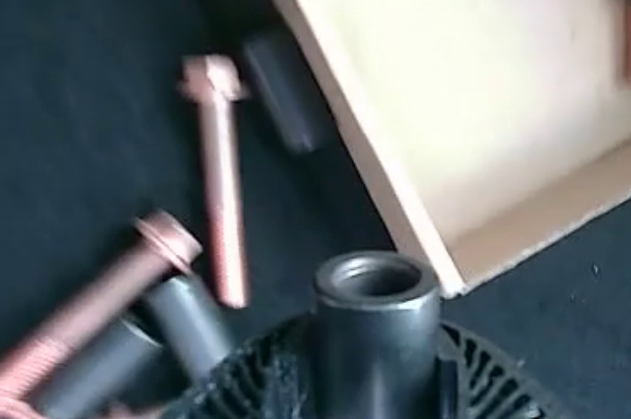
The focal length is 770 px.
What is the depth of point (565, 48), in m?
0.274
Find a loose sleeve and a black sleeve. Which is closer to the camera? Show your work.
Loose sleeve: pixel (281, 90), depth ≈ 23.0 cm
Black sleeve: pixel (373, 414), depth ≈ 11.6 cm
Depths: 11.6 < 23.0
Answer: black sleeve
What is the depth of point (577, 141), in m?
0.281
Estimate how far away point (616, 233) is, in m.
0.295
